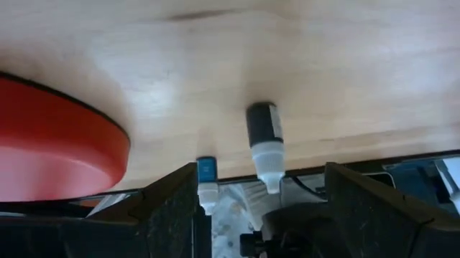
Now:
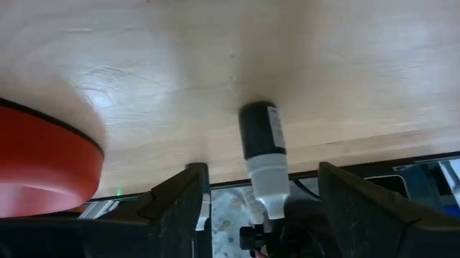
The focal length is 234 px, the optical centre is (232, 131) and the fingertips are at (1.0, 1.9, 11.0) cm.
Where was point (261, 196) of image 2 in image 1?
[262, 174]
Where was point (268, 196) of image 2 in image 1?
[267, 173]
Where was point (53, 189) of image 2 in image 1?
[94, 169]
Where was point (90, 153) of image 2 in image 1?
[122, 142]
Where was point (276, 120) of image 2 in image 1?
[276, 117]
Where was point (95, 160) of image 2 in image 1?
[125, 148]
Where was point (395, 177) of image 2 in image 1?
[385, 175]
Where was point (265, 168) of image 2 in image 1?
[266, 153]
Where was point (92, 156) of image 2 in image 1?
[123, 145]
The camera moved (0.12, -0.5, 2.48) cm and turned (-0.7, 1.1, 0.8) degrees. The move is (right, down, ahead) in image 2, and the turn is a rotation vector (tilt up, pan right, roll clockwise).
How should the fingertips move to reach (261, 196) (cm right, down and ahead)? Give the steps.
Match in image 1: (262, 174)
Lens distortion: small
Corrected for the turn = (262, 174) rotated by (0.7, -1.1, -0.8) degrees = (258, 171)
Parallax in y = 171 − 196 = -25 px
Pixels from centre = 171 − 131 = 40 px
Depth = (focal length × move down − pixels from centre × move ahead) / parallax = (234 × (-0.5) − 40 × 2.48) / (-25) = (-117 − 99.2) / (-25) = -216.2 / (-25) = 8.6 cm
Right of the camera = (x − centre x) × depth / focal length = (261 − 232) × 8.6 / 234 = 1.1 cm
Down from the camera = (y − centre y) × depth / focal length = (196 − 131) × 8.6 / 234 = 2.4 cm
From the fingertips = (right, down, depth) − fingertips = (1.1, 2.4, 8.6) − (1.0, 1.9, 11.0) = (0.1, 0.5, -2.4) cm
Between the fingers? yes
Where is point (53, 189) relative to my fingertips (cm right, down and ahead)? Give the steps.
Match in image 1: (94, 169)
Lens distortion: small
Corrected for the turn = (94, 169) rotated by (0.7, -1.1, -0.8) degrees = (89, 168)
Parallax in x = 89 − 53 = 36 px
Pixels from centre = 89 − 232 = -143 px
Depth = (focal length × move right − pixels from centre × move ahead) / parallax = (234 × 0.12 − (-143) × 2.48) / 36 = (28.08 − (-354.64)) / 36 = 382.72 / 36 = 10.6 cm
Right of the camera = (x − centre x) × depth / focal length = (53 − 232) × 10.6 / 234 = -8.1 cm
Down from the camera = (y − centre y) × depth / focal length = (189 − 131) × 10.6 / 234 = 2.6 cm
From the fingertips = (right, down, depth) − fingertips = (-8.1, 2.6, 10.6) − (1.0, 1.9, 11.0) = (-9.1, 0.7, -0.4) cm
Between the fingers? no
